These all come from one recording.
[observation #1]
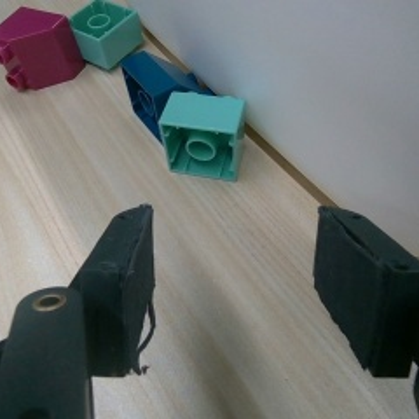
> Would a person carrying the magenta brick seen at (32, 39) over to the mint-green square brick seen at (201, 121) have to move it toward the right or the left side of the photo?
right
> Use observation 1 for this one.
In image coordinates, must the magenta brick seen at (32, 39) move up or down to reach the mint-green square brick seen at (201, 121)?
down
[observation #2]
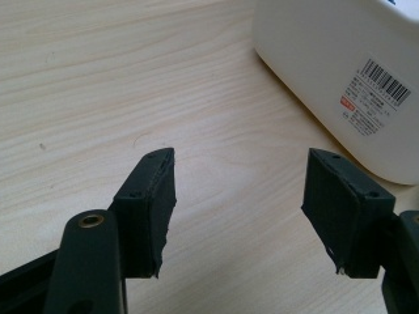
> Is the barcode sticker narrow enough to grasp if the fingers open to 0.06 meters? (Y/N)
Y
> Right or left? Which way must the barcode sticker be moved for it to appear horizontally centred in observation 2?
left
